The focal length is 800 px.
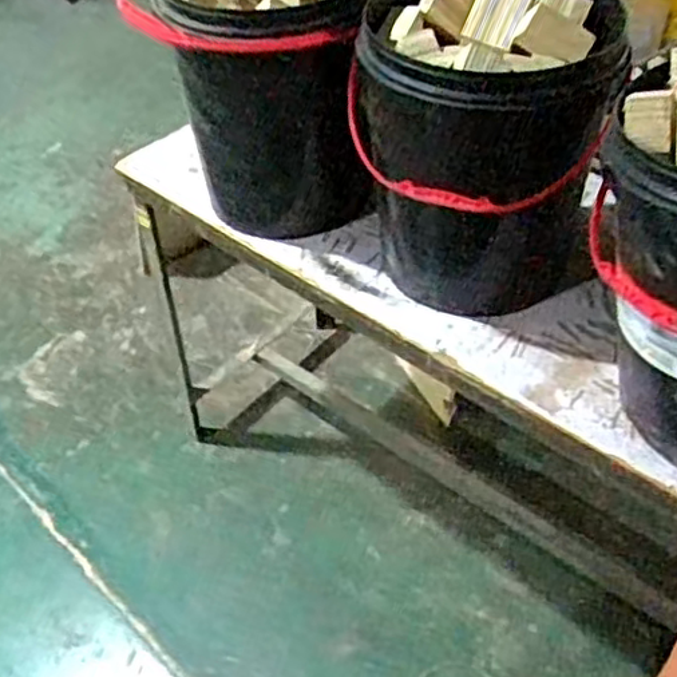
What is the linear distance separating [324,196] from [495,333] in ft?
1.151

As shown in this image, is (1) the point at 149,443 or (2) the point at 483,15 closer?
(2) the point at 483,15

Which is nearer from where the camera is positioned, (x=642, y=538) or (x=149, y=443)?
(x=642, y=538)

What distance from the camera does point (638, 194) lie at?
0.712 meters

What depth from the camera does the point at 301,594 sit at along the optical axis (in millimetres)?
1725

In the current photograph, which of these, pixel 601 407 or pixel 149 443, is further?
pixel 149 443

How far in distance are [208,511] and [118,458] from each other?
310 millimetres

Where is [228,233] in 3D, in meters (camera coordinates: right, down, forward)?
(-0.183, -0.174, 1.321)

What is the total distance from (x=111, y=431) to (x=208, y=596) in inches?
22.70

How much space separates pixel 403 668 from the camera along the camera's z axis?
1.603 m

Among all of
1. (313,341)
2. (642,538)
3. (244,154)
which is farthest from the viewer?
(313,341)

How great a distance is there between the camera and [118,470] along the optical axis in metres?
2.026

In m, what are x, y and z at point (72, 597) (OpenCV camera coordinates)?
(-0.584, 0.569, 1.768)

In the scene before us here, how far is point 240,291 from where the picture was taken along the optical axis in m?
2.404

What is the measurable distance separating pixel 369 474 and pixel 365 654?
0.430m

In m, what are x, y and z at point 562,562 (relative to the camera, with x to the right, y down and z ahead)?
(0.460, 0.460, 1.634)

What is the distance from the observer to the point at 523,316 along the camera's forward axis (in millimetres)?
1138

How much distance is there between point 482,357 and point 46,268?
6.391 ft

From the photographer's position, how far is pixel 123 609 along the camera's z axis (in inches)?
68.48

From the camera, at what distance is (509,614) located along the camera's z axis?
166.2 cm

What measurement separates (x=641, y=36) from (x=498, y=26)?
1.876 ft

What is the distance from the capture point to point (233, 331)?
234.1 cm

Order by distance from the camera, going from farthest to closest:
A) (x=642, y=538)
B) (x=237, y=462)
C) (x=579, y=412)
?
1. (x=237, y=462)
2. (x=642, y=538)
3. (x=579, y=412)
